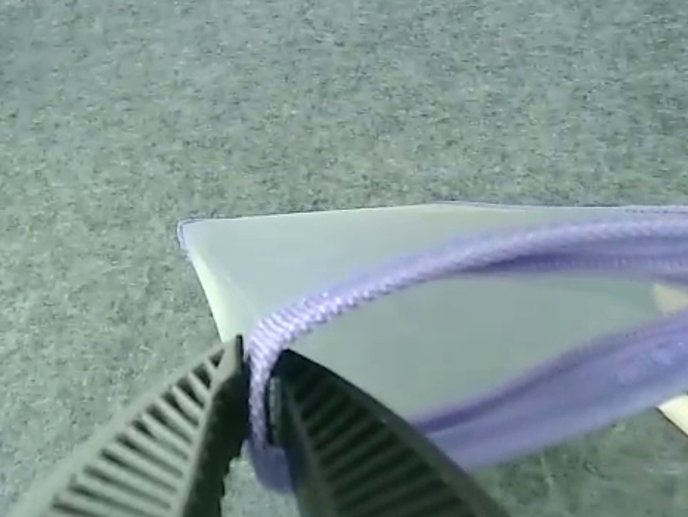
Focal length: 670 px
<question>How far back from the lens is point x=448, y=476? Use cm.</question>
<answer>Approximately 9.7 cm.</answer>
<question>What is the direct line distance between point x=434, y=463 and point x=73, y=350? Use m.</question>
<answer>They're about 0.247 m apart.</answer>
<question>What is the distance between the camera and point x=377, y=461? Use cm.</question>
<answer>Looks like 10.1 cm.</answer>
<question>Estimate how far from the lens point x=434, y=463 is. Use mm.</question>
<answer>The depth is 100 mm.</answer>
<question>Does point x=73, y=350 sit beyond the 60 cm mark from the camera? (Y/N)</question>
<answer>N</answer>
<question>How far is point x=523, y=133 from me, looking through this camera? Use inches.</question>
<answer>Somewhere near 14.3 in.</answer>
